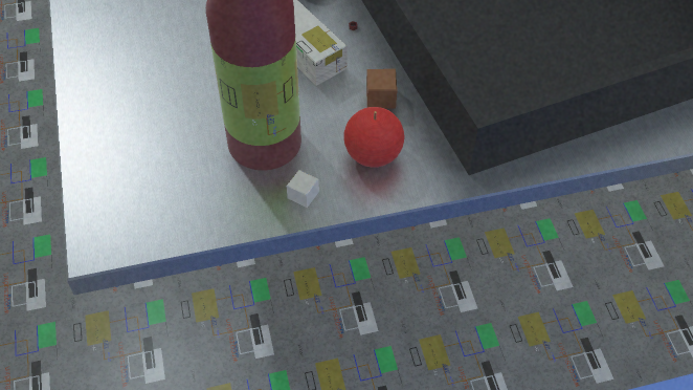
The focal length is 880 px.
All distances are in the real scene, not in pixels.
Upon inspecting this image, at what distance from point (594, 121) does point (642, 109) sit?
64mm

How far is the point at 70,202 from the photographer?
87.5 centimetres

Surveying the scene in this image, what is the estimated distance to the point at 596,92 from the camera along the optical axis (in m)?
0.87

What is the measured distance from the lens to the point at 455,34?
101.0 centimetres

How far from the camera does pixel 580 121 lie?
0.90 m

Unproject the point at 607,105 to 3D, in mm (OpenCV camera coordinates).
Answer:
(269, -92, 898)

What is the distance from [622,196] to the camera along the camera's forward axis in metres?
2.04

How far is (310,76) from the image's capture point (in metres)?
0.96

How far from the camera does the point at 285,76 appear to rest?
804 millimetres

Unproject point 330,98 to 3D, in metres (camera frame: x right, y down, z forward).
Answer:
(-0.018, -0.105, 0.956)

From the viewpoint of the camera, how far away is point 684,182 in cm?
206.8

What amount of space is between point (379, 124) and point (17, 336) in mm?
1251

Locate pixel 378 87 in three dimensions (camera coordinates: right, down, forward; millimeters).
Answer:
(33, -112, 924)

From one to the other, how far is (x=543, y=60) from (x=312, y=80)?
0.860 ft

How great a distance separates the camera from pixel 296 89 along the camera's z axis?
0.84 m
